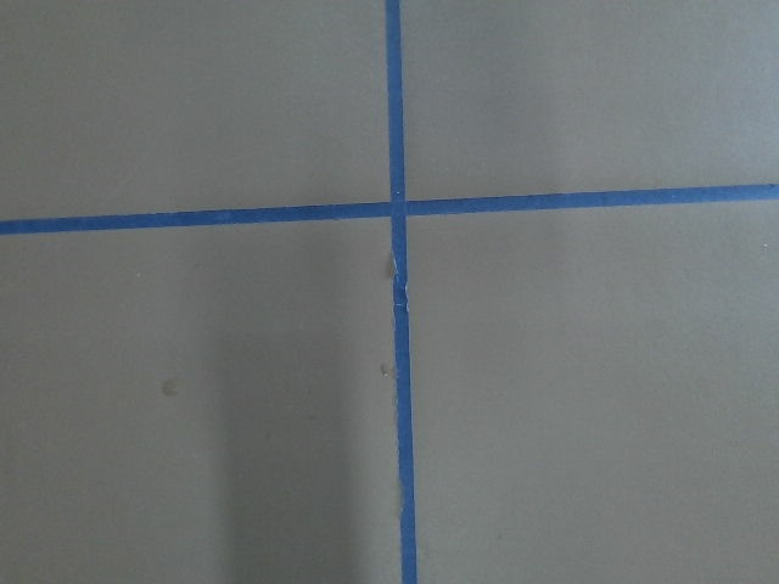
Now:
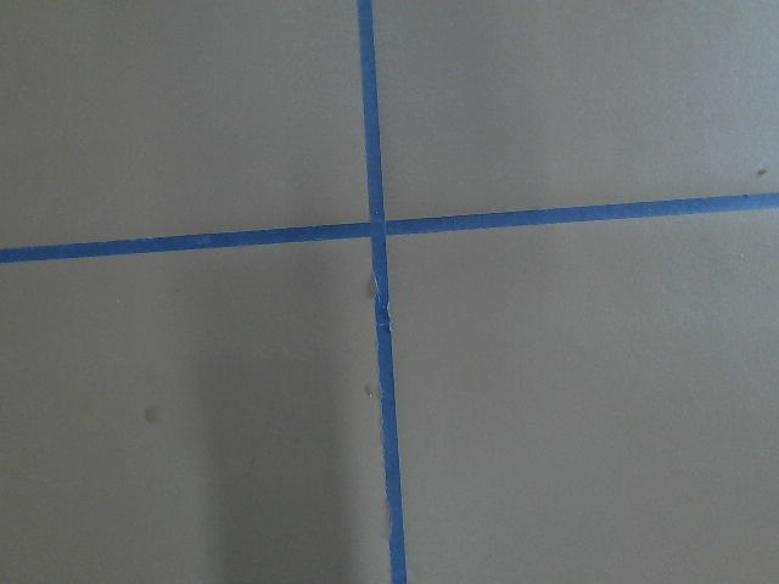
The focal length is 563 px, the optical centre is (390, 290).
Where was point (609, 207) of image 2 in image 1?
[632, 193]
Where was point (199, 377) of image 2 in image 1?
[216, 352]
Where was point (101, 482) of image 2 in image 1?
[118, 452]
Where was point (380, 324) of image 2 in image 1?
[397, 304]
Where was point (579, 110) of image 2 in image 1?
[606, 93]
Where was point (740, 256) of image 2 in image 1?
[764, 246]
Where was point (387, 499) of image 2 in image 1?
[400, 478]
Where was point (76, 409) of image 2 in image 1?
[95, 379]
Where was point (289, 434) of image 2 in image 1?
[304, 411]
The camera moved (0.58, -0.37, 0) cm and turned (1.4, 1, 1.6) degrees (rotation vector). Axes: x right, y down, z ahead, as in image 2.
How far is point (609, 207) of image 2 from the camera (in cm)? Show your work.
In image 1: (632, 193)
Lens distortion: small
Corrected for the turn = (632, 193) rotated by (-1.4, -1, -1.6) degrees = (617, 201)
Parallax in x = 617 - 609 = 8 px, too small to triangulate
Estimated depth: about 37.7 cm
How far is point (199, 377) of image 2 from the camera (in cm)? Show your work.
In image 1: (216, 352)
Lens distortion: small
Corrected for the turn = (216, 352) rotated by (-1.4, -1, -1.6) degrees = (207, 371)
Parallax in x = 207 - 199 = 8 px, too small to triangulate
Estimated depth: about 38.0 cm
